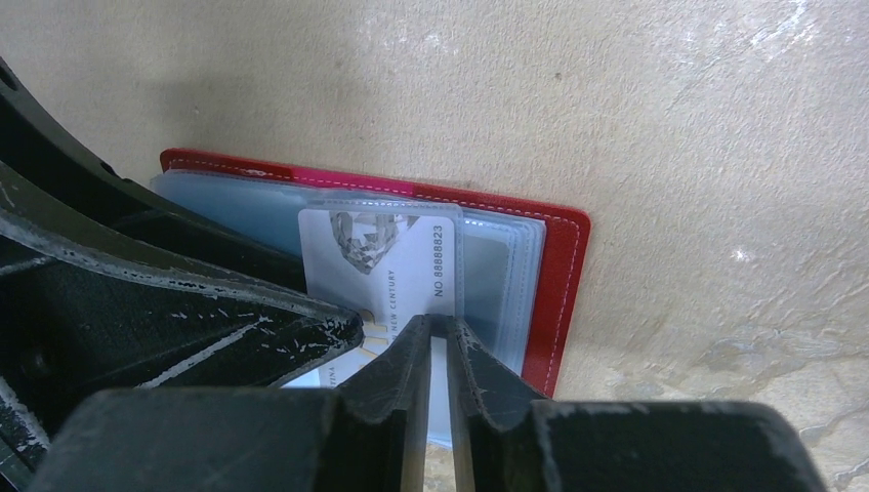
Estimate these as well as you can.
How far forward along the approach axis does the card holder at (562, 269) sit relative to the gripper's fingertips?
1.2 cm.
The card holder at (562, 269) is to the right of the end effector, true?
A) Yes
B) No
A)
